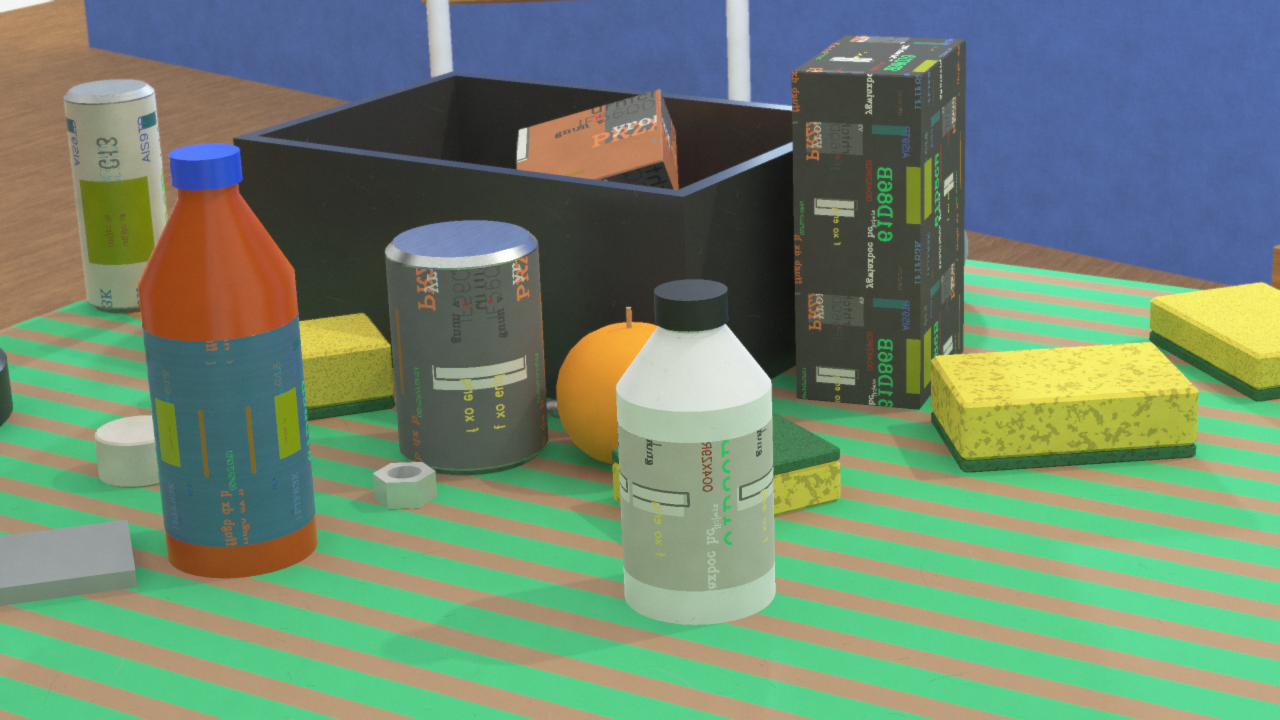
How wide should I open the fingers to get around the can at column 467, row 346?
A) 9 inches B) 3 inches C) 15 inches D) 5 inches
B
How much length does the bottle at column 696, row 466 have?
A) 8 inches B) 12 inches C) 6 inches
C
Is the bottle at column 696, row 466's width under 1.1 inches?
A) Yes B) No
B
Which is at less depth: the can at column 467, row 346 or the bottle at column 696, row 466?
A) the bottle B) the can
A
